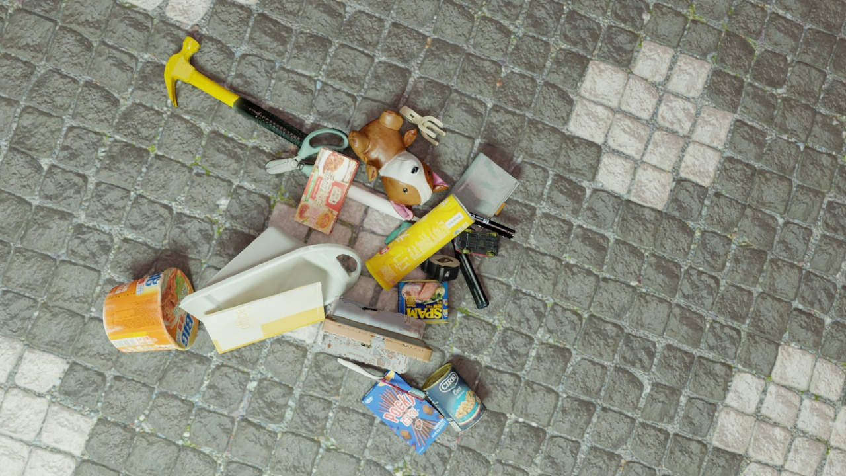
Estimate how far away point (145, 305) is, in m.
1.03
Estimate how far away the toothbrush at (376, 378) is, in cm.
115.7
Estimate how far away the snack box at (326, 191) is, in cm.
115.9
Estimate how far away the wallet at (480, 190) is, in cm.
120.2
